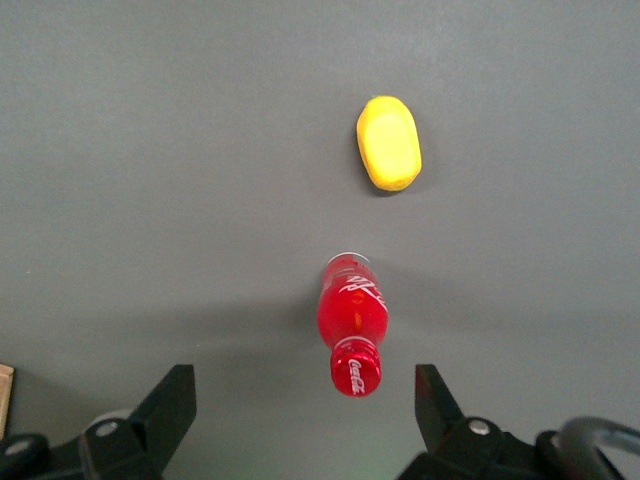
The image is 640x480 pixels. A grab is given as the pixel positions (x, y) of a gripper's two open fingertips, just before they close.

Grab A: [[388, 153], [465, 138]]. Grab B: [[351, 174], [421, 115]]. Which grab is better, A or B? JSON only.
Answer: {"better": "B", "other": "finger_hits_object"}

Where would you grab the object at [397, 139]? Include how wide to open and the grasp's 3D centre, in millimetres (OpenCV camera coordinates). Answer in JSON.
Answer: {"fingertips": [[347, 154], [423, 137]], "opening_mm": 71, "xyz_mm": [56, -87, 354]}

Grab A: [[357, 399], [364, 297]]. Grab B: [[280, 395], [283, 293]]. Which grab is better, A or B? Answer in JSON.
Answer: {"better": "A", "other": "misses"}

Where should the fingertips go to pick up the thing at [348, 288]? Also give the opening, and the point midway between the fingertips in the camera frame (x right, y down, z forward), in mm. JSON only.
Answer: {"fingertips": [[307, 338], [400, 345]], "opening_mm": 56, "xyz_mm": [17, 61, 230]}

